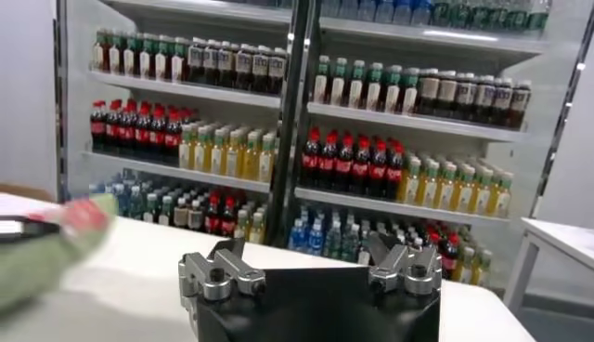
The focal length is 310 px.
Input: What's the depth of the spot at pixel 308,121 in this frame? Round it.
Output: 138 centimeters.
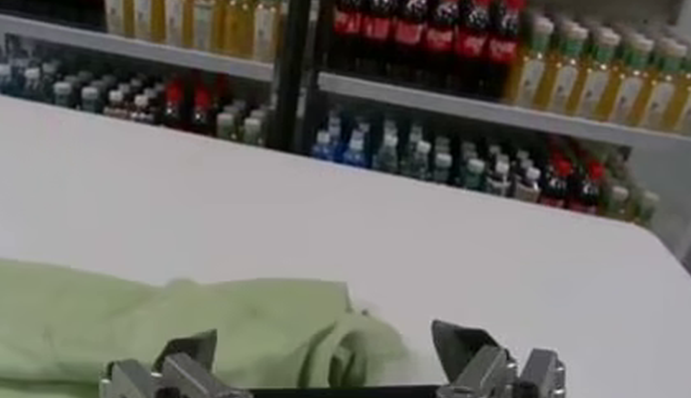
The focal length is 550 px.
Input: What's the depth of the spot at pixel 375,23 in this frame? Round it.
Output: 127 centimeters.
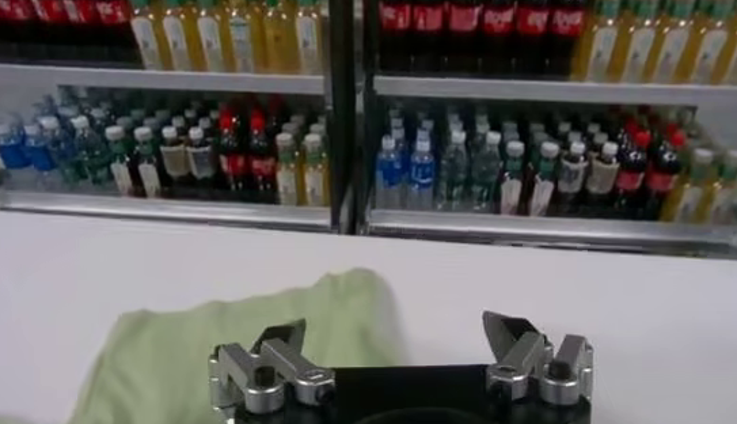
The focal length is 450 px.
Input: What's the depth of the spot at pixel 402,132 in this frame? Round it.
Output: 114 centimeters.
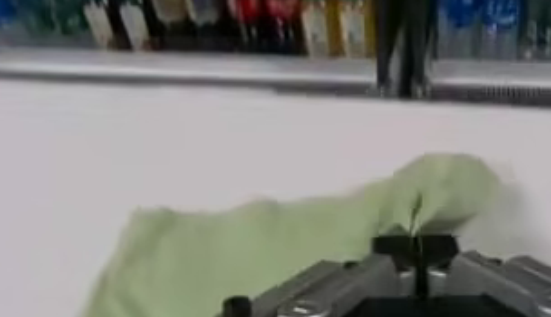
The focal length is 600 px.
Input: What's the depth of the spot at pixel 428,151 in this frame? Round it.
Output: 28 centimeters.
